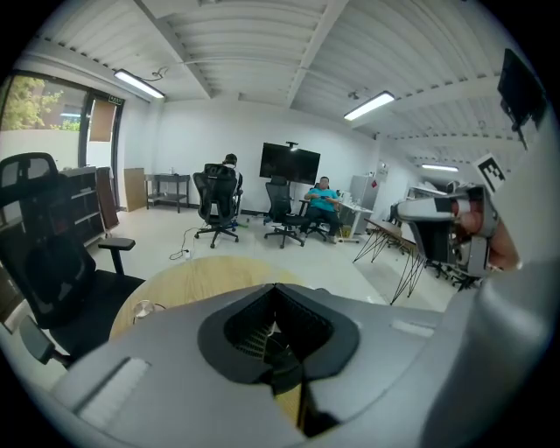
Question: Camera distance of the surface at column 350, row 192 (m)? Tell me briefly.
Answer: Approximately 3.32 metres.

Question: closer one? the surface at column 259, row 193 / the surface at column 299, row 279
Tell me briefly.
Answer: Should be the surface at column 299, row 279.

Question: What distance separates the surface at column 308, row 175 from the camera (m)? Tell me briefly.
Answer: Roughly 2.86 metres.

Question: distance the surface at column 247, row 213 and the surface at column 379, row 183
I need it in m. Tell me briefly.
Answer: approx 3.51 metres

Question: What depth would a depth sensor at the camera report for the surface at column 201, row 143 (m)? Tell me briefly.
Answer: Depth: 2.55 metres.

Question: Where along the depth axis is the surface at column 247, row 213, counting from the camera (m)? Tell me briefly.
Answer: Somewhere near 3.25 metres.

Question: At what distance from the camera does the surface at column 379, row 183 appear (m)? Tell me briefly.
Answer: Maybe 2.88 metres.

